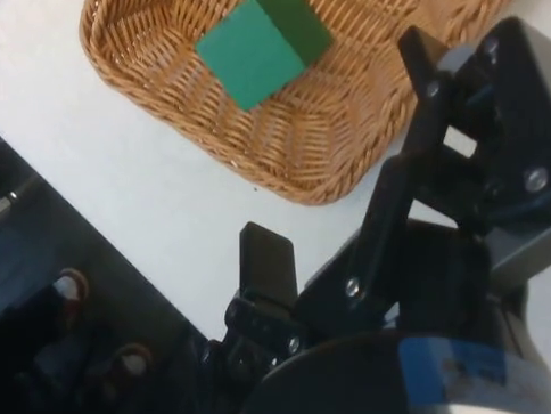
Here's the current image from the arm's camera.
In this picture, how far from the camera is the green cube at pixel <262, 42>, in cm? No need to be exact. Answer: about 38 cm
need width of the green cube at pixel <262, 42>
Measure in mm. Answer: about 68 mm
